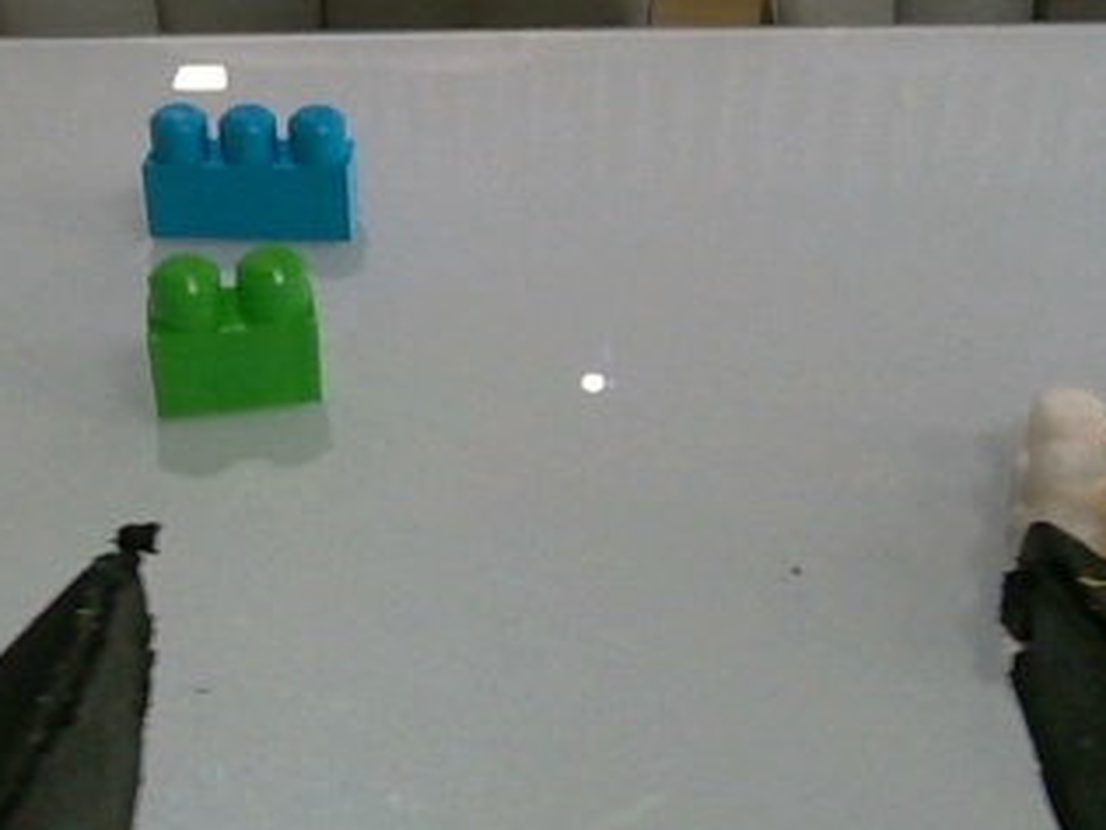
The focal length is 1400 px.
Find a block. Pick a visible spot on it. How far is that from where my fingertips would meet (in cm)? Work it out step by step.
Where the fingertips would meet: at (536, 535), depth ≈ 10.2 cm
Block: at (239, 183), depth ≈ 63.3 cm
Forward = object depth − fingertip depth = 63.3 − 10.2 = 53.1 cm
Right of the fingertips ≈ -8.8 cm
Down from the fingertips ≈ -4.7 cm
Distance = √(forward² + right² + down²) = √(53.1² + (-8.8)² + (-4.7)²) = 54.0 cm
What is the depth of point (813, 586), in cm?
45.8
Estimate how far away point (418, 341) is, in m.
0.585
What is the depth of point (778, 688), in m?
0.422
